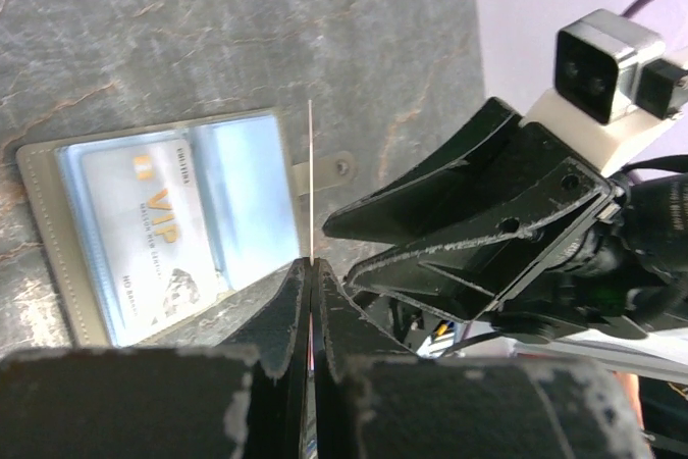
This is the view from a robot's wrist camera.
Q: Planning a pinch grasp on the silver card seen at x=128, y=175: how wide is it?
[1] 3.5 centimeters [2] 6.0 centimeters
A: 2
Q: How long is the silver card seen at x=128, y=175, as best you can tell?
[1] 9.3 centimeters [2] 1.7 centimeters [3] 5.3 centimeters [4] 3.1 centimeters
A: 1
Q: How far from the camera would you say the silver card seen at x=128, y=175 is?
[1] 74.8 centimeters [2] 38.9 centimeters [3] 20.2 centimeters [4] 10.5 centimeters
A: 3
